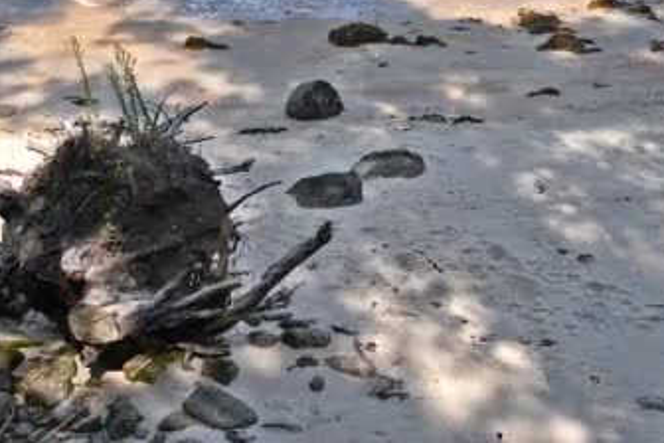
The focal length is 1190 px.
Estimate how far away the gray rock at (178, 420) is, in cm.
368.4
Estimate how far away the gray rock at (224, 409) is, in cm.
372.9
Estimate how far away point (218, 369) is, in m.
3.952
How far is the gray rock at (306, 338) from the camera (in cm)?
418.0
